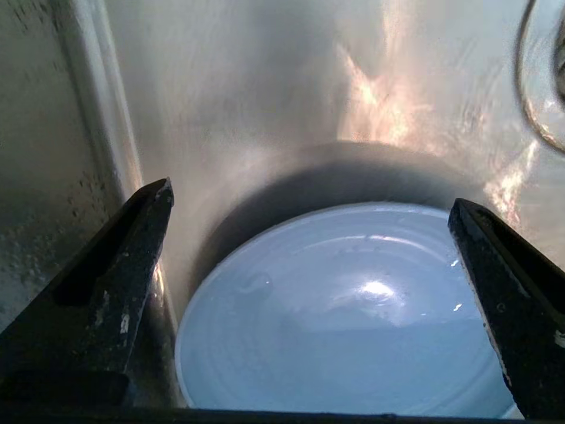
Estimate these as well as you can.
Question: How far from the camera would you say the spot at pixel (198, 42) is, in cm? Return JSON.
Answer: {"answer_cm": 15.2}

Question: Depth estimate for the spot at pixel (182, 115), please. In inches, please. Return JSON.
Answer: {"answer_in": 6.5}

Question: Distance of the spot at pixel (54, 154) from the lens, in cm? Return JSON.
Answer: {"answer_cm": 13.8}

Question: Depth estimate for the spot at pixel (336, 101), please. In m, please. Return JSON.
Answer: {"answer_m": 0.166}

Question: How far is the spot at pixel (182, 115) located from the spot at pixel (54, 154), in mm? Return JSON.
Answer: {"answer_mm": 53}

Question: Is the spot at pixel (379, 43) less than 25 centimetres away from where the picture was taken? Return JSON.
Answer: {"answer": true}

